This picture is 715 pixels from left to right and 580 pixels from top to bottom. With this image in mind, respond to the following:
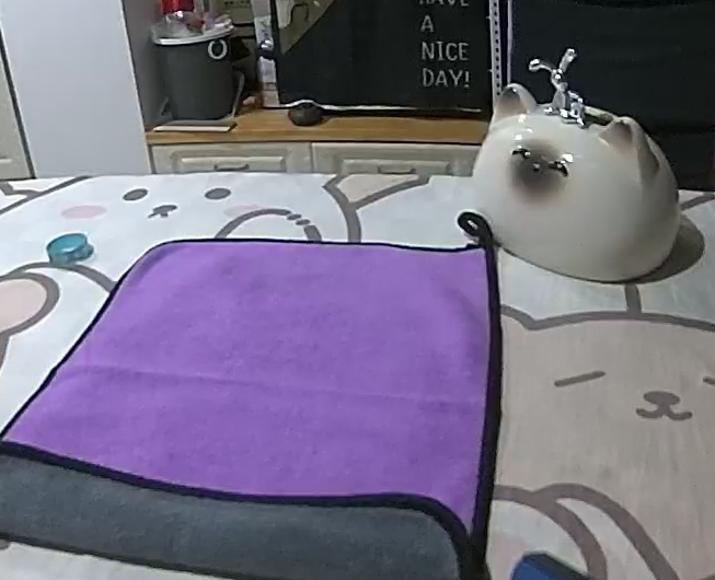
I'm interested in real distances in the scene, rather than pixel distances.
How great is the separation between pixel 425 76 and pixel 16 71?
124.5 cm

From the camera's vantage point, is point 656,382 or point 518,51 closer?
point 656,382

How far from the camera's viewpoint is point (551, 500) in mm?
419

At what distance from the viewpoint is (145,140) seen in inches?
94.48

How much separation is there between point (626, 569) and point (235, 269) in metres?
0.378

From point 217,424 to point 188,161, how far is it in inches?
80.56

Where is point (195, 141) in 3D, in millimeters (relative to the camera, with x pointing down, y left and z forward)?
(-448, 475, 2380)

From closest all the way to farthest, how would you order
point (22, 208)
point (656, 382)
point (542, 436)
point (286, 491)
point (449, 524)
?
point (449, 524) < point (286, 491) < point (542, 436) < point (656, 382) < point (22, 208)

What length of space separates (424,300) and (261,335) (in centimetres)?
11.8

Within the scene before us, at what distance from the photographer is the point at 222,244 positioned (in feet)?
2.192

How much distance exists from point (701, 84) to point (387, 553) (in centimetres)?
115.8

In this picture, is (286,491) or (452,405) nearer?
(286,491)

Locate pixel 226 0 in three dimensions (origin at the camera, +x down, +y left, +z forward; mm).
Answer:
(-959, 408, 2545)

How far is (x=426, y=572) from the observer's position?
363 millimetres

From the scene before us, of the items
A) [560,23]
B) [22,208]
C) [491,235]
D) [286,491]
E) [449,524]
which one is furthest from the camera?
[560,23]

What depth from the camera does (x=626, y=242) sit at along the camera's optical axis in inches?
22.86

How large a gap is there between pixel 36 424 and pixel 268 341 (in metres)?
0.163

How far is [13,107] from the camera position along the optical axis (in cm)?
242.3

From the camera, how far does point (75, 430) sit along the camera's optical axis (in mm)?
472

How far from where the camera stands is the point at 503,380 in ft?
1.668

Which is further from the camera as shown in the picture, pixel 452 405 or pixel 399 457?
pixel 452 405

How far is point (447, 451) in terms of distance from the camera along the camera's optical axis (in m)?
0.450

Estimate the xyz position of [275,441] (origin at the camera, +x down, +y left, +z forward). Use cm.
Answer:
(8.7, 4.7, 46.1)
